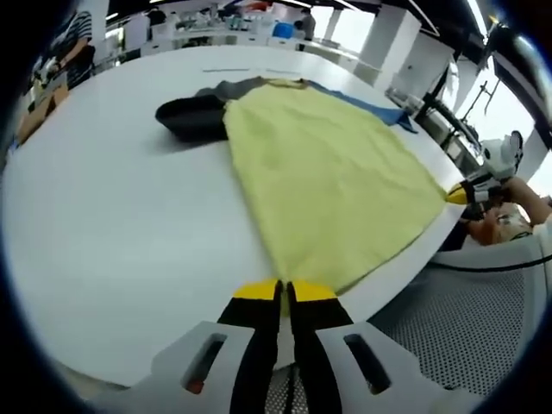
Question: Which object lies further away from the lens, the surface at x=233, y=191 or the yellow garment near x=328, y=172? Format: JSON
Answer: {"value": "yellow garment near x=328, y=172"}

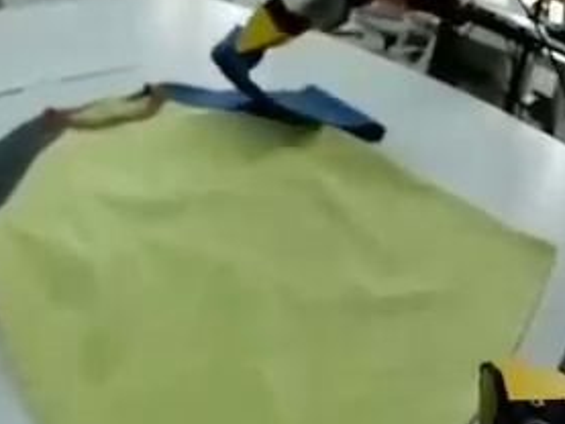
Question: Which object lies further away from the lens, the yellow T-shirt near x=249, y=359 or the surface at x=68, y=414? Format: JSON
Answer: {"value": "yellow T-shirt near x=249, y=359"}

